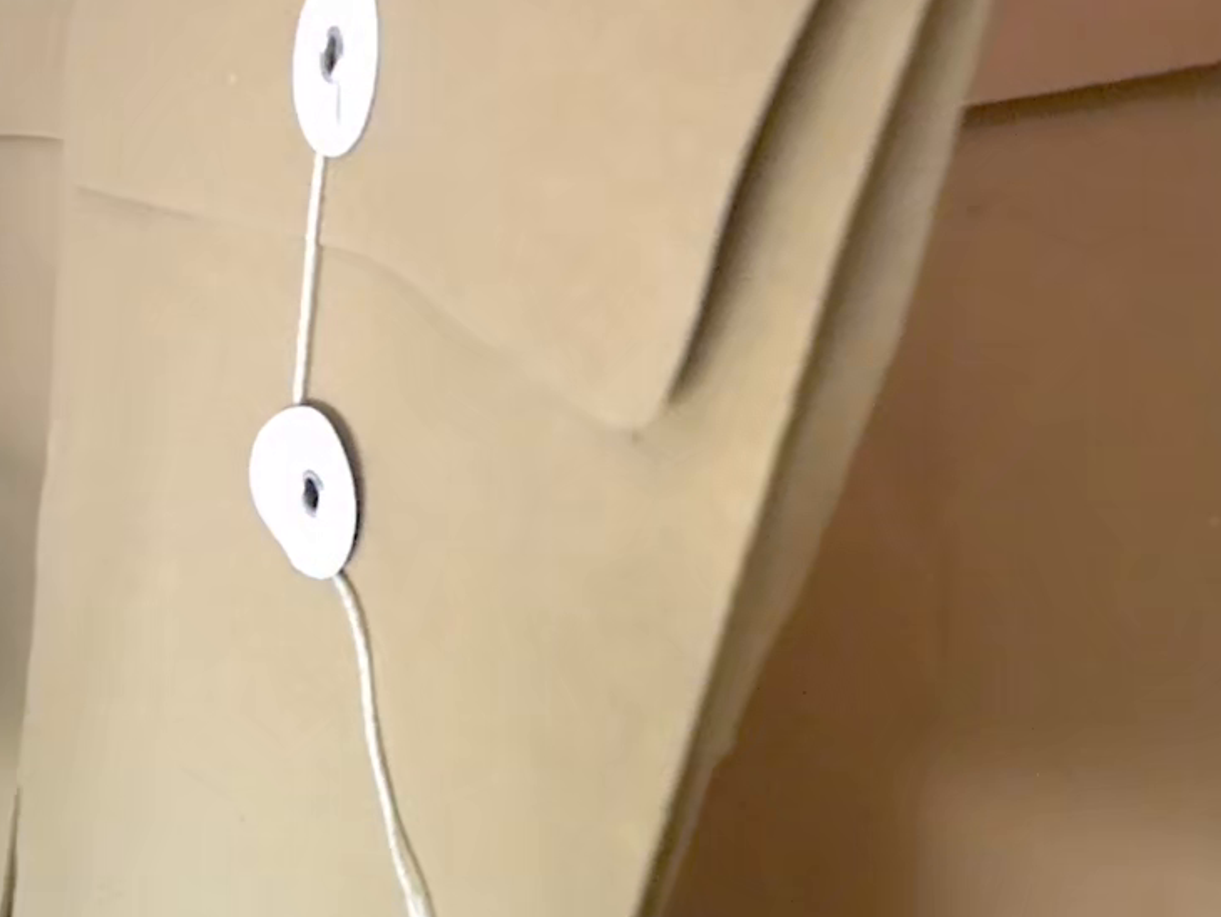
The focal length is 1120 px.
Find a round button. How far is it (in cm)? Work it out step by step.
Location: (298, 455)
Opposite edges: (278, 412), (333, 576)
Apparent span = √((333 - 278)² + (576 - 412)²) = 173 px
Actual span ≈ 2.5 cm
Depth = focal length × actual span / apparent span = 1120 × 2.5 / 173 = 16.2 cm
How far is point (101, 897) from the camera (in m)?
0.23
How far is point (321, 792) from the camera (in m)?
0.17
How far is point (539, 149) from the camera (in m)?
0.12
